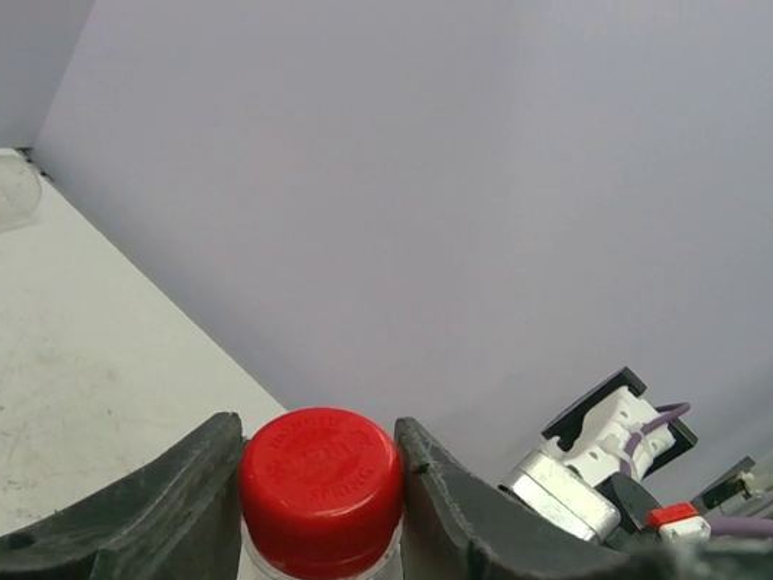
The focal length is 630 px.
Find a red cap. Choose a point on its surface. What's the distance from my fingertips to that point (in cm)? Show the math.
Where the fingertips would meet: pixel (316, 426), depth ≈ 14.9 cm
Red cap: pixel (321, 459), depth ≈ 12.2 cm
Forward = object depth − fingertip depth = 12.2 − 14.9 = -2.7 cm
Right of the fingertips ≈ 0.2 cm
Down from the fingertips ≈ 0.3 cm
Total distance = √(forward² + right² + down²) = √((-2.7)² + 0.2² + 0.3²) = 2.7 cm
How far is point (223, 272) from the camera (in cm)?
88.1
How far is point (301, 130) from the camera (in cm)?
77.8
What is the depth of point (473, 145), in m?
0.71
